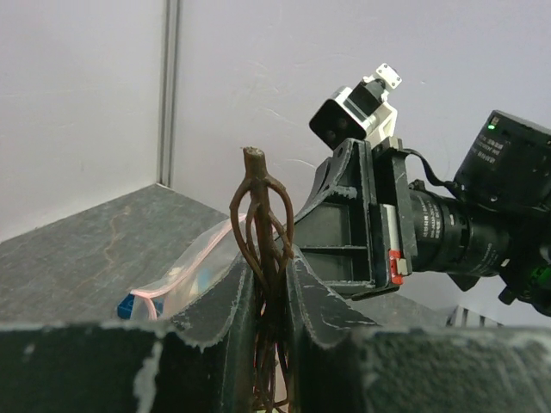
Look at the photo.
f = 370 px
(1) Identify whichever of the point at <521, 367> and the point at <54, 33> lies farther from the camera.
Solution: That would be the point at <54, 33>.
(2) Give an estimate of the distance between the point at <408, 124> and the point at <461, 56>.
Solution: Close to 126 millimetres.
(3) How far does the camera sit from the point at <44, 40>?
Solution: Roughly 600 millimetres.
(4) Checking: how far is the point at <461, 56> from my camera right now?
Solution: 562 millimetres.
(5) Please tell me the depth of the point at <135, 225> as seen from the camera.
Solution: 742 millimetres, roughly.
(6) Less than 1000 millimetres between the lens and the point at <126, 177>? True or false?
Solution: True
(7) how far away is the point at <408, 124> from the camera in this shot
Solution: 631 millimetres from the camera.
